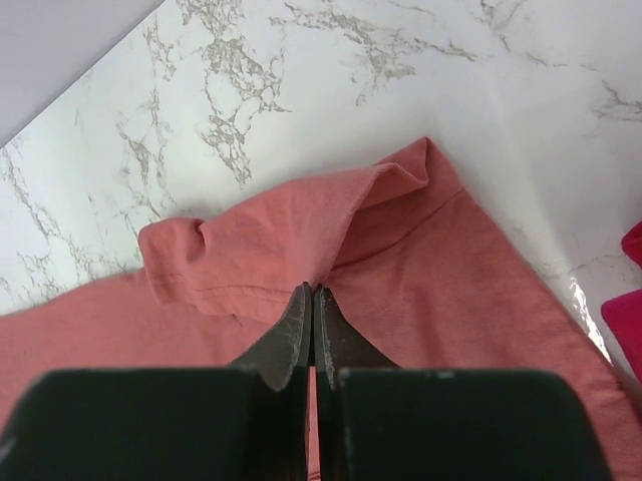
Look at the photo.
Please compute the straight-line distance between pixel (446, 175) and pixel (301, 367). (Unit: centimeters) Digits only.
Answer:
14
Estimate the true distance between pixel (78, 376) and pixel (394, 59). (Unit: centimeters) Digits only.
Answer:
20
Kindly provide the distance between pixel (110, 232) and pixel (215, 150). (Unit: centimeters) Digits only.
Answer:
12
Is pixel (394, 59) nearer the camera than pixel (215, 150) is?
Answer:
Yep.
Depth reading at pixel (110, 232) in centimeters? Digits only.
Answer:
31
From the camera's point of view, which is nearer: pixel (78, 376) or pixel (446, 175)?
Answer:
pixel (78, 376)
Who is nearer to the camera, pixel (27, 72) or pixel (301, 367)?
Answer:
pixel (301, 367)
